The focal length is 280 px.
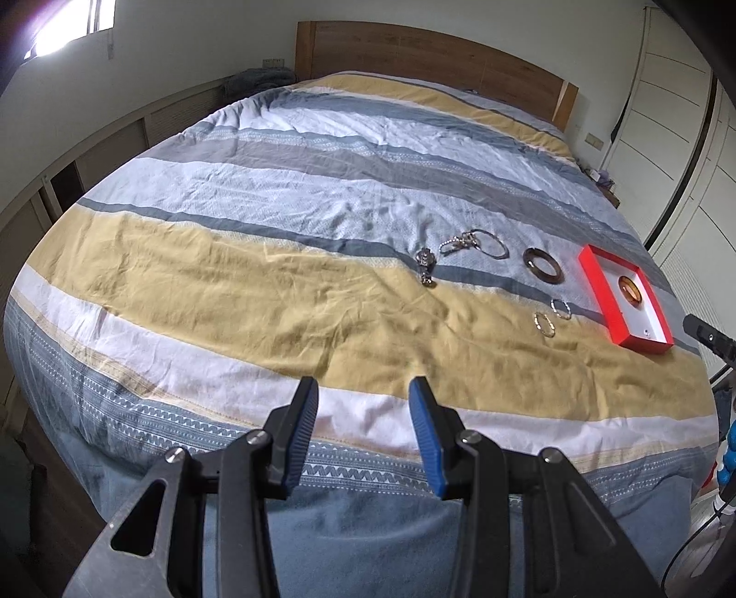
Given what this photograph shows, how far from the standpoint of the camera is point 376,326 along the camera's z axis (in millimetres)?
277

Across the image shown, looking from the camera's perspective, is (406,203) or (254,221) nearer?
(254,221)

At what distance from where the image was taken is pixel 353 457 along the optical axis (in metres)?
0.187

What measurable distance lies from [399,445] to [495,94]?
197.0cm

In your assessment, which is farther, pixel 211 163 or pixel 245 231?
pixel 211 163

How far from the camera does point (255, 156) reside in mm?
505

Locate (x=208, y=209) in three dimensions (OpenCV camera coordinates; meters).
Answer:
(-0.238, -0.154, 0.365)

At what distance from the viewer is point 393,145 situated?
0.631 metres

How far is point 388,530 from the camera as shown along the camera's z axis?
14.5 centimetres

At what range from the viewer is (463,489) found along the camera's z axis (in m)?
0.064

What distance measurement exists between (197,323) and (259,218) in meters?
0.182

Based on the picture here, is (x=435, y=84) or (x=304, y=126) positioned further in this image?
(x=435, y=84)

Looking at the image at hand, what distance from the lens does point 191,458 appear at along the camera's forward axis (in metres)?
0.066

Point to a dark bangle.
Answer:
[543, 269]

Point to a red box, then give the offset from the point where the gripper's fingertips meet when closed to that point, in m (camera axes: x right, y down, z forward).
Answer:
(599, 283), offset (0.402, -0.079, 0.226)

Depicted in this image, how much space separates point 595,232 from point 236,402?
82.3cm

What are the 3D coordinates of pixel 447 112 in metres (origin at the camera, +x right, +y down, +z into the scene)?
(0.403, -0.952, 1.075)

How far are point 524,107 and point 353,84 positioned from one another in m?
1.112

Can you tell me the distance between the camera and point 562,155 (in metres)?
1.068
